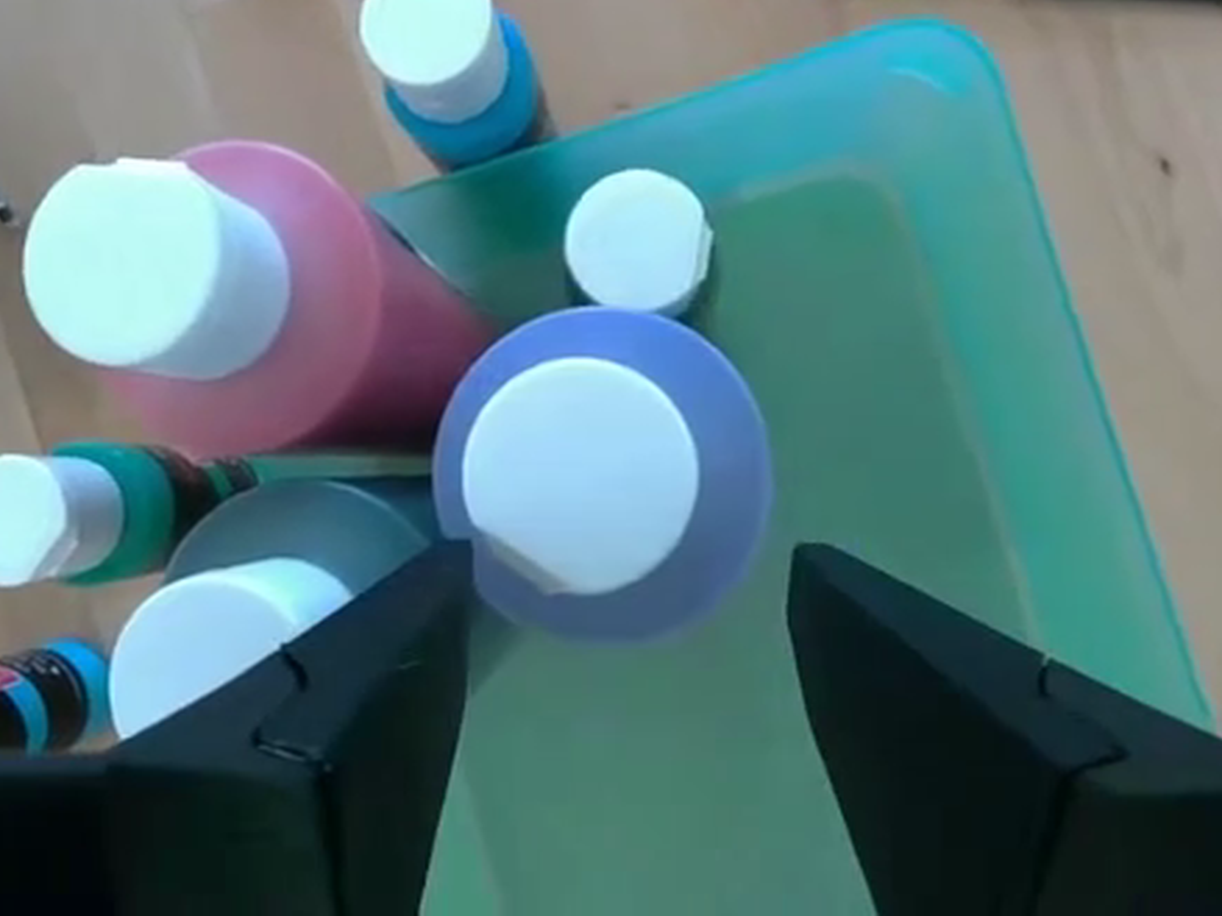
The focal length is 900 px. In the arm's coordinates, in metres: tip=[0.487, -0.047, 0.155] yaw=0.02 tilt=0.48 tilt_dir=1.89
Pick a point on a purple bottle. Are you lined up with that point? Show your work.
Purple bottle: at (602, 469)
Spot straight below the gripper: (628, 581)
Gap right in the picture ≈ -0.003 m
Gap up in the picture ≈ 0.013 m
Picture right, in the arm's axes = (cos(yaw), sin(yaw)) = (cos(0.02), sin(0.02)) = (1.000, 0.020)
Picture up, in the arm's axes = (-sin(yaw), cos(yaw)) = (-0.020, 1.000)
Move = gap right × picture right + gap up × picture up = -0.003 × (1.000, 0.020) + 0.013 × (-0.020, 1.000) = (-0.003, 0.013) m
Goal = tip + move = (0.487, -0.047) + (-0.003, 0.013) = (0.484, -0.034) m
Length of the move = √((-0.003)² + 0.013²) = 0.013 m
Lined up (within 0.02 m)? 0.013 < 0.02, so yes
